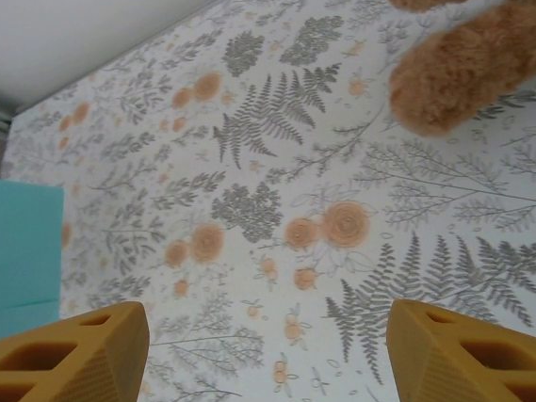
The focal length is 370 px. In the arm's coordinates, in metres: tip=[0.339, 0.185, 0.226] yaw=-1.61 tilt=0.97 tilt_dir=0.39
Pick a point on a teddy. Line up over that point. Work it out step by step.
Teddy: pixel (462, 64)
Where the gripper would land: (425, 329)
Error right in the image ≈ 0.060 m
Error up in the image ≈ 0.154 m
Image right, in the arm's axes = (cos(yaw), sin(yaw)) = (cos(-1.61), sin(-1.61)) = (-0.039, -0.999)
Image up, in the arm's axes = (-sin(yaw), cos(yaw)) = (0.999, -0.039)
Move = error right * image right + error up * image up = 0.060 * (-0.039, -0.999) + 0.154 * (0.999, -0.039) = (0.152, -0.066) m
Target = tip + move = (0.339, 0.185) + (0.152, -0.066) = (0.491, 0.119) m
Length of the move = sqrt(0.152^2 + (-0.066)^2) = 0.166 m
Lined up already (within 0.02 m)? 0.166 >= 0.02, so no
